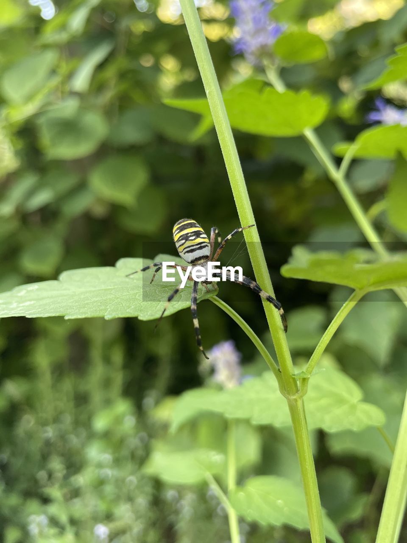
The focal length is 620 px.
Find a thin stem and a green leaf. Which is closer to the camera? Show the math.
Thin stem: at (332, 331), depth ≈ 12.6 cm
Green leaf: at (272, 407), depth ≈ 17.1 cm
Depths: 12.6 < 17.1
Closer to the camera: thin stem
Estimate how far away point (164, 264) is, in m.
0.159
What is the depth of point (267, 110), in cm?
19.1
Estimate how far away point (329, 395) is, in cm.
16.5
